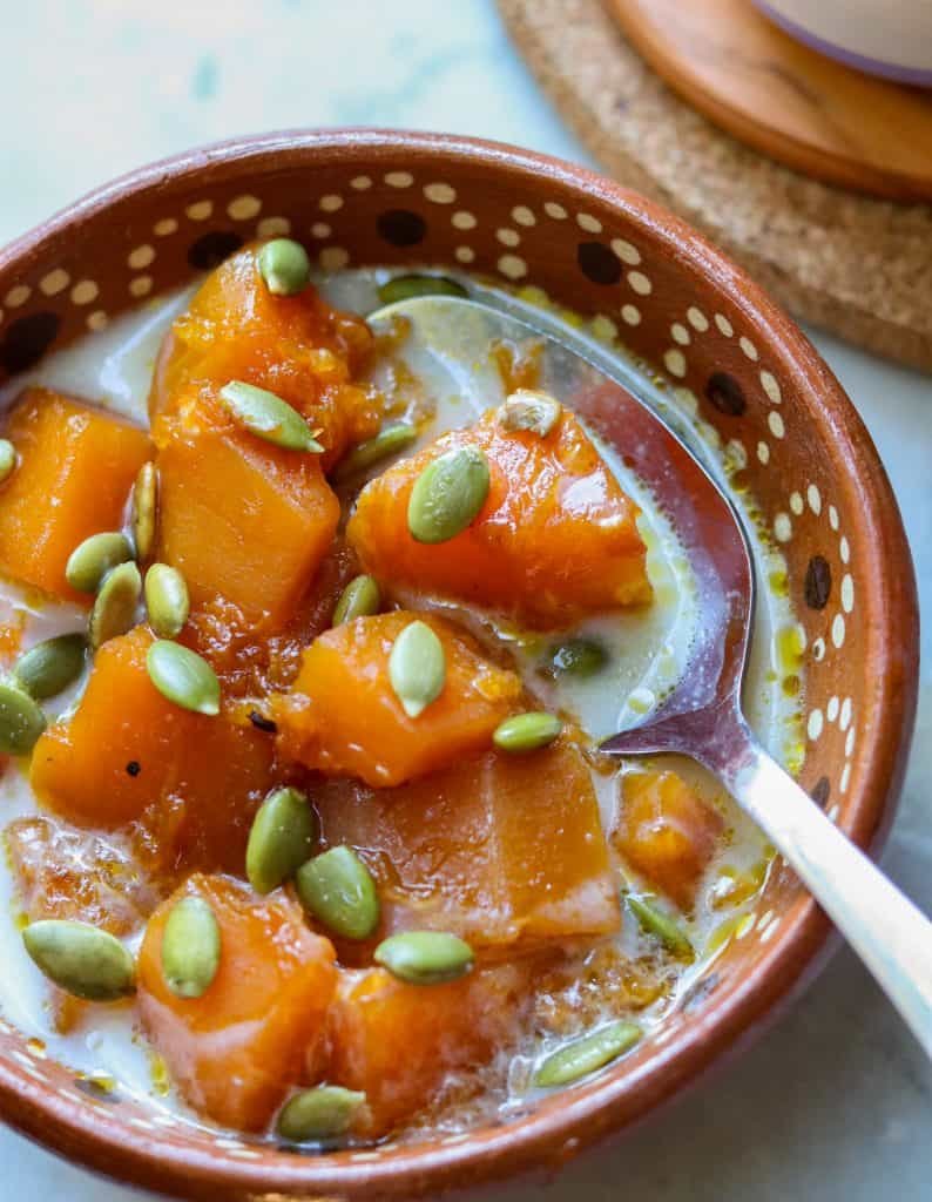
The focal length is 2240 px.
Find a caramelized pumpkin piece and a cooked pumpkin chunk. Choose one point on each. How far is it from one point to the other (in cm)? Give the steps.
Caramelized pumpkin piece: pixel (484, 850), depth ≈ 29.3 cm
Cooked pumpkin chunk: pixel (515, 532), depth ≈ 30.7 cm
Gap in the image plane ≈ 4.2 cm
Depth gap = 30.7 - 29.3 = 1.4 cm
Total distance = sqrt(gap in the image plane^2 + depth gap^2) = sqrt(4.2^2 + 1.4^2) = 4.4 cm
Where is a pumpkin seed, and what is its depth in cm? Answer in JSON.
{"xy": [281, 839], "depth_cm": 29.7}
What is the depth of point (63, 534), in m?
0.318
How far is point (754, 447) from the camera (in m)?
0.326
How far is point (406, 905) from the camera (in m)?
0.295
